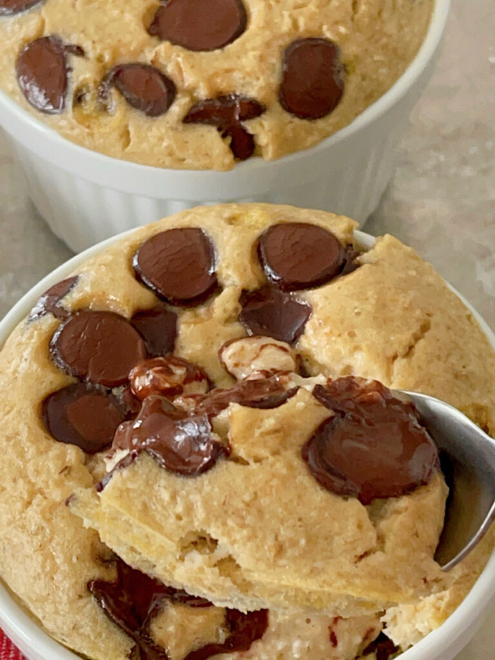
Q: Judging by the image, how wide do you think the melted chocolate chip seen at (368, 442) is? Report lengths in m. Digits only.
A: 0.019
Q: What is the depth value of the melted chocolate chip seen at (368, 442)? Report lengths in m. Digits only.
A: 0.173
